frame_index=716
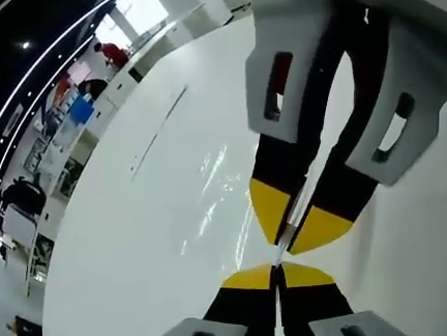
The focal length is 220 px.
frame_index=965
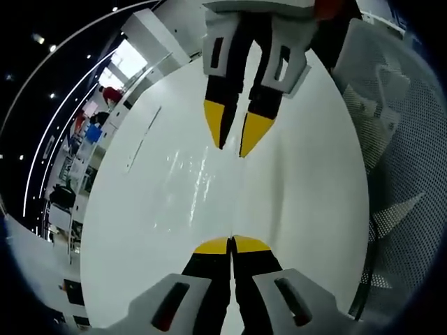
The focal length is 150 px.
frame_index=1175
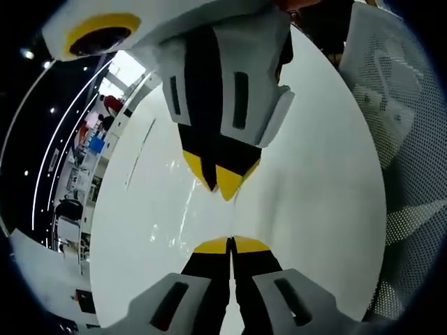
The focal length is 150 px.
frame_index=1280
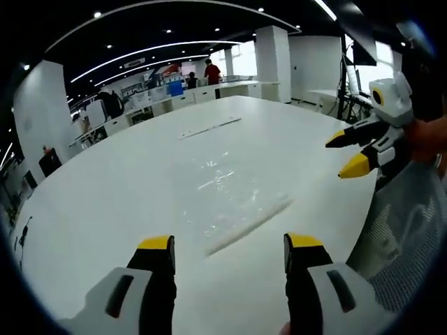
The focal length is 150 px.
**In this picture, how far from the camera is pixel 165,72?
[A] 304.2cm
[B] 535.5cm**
B

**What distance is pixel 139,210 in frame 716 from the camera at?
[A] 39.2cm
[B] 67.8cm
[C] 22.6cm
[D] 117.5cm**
A

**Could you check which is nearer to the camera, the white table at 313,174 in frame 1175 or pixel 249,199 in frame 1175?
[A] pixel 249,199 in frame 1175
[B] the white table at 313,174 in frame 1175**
B

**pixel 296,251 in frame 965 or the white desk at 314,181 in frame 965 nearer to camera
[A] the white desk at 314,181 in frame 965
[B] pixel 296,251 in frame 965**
B

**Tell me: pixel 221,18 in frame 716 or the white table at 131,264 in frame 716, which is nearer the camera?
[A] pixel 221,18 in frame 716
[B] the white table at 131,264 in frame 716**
B

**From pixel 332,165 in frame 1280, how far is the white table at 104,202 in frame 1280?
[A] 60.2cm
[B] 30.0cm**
A

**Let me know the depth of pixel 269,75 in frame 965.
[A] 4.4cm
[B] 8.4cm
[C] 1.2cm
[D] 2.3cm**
B

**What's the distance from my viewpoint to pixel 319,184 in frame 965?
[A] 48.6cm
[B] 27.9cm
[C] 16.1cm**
C

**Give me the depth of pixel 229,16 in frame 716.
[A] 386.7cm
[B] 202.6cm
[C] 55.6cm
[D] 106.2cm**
A

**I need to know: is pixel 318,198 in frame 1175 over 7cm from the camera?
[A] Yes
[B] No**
A

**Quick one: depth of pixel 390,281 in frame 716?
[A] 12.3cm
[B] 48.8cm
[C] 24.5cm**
A

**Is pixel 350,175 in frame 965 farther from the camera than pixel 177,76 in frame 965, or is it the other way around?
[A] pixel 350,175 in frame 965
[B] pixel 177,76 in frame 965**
B

